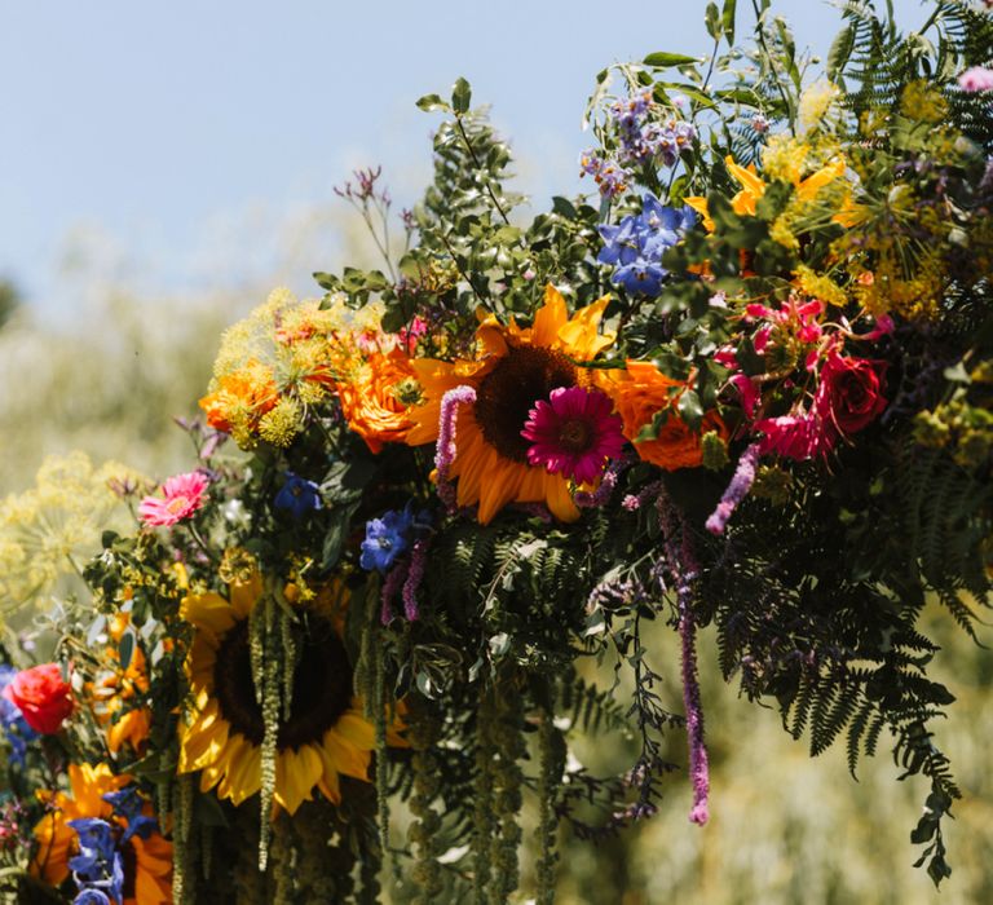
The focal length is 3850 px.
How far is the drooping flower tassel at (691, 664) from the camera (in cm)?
260.5
